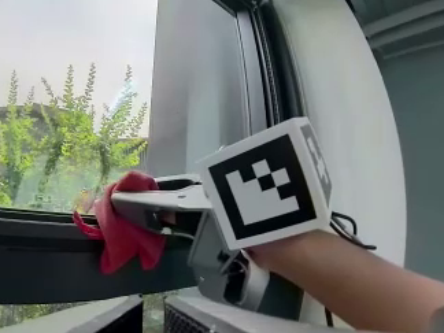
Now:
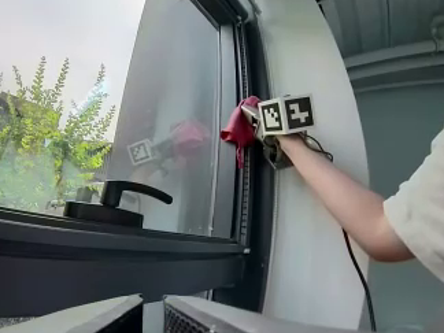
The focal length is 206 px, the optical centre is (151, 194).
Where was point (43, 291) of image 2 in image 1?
[95, 279]
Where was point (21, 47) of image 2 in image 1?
[49, 61]
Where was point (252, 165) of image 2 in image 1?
hidden
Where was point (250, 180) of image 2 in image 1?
hidden
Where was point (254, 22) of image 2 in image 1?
[269, 4]
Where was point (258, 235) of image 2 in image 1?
hidden
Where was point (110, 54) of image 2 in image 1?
[132, 55]
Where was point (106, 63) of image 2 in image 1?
[131, 64]
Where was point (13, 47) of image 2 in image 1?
[41, 62]
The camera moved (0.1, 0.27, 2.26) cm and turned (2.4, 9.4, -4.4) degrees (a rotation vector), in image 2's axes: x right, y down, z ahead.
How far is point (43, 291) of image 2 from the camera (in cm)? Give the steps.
Same point in image 1: (95, 279)
Lens distortion: too large to triangulate
Estimated depth ≈ 17.7 cm
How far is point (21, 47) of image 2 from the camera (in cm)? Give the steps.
Same point in image 1: (49, 61)
Lens distortion: too large to triangulate
Estimated depth ≈ 26.5 cm
